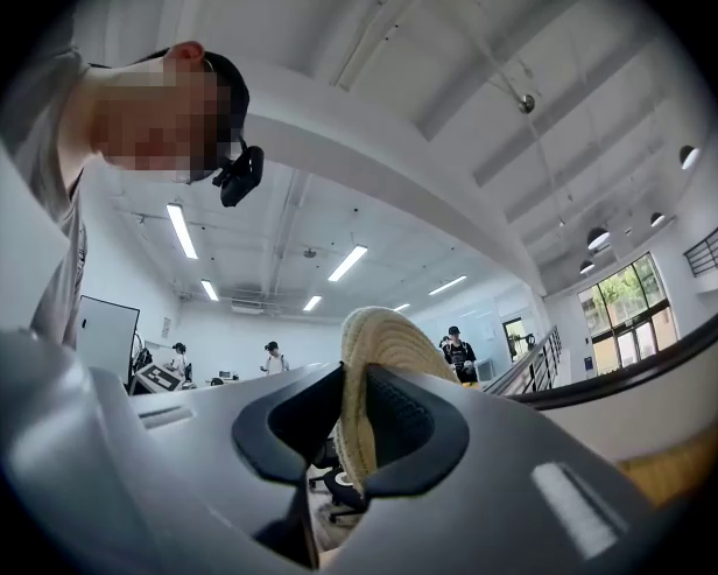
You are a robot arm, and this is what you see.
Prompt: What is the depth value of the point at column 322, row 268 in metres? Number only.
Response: 4.61

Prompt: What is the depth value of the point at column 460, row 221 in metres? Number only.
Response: 1.27

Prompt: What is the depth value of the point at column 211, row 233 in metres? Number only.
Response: 2.69

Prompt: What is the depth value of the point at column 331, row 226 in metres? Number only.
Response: 3.30

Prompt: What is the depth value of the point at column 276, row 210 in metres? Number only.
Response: 2.54

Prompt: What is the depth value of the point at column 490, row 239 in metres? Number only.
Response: 1.54

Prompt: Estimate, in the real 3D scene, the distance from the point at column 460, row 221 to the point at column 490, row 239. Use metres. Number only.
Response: 0.58

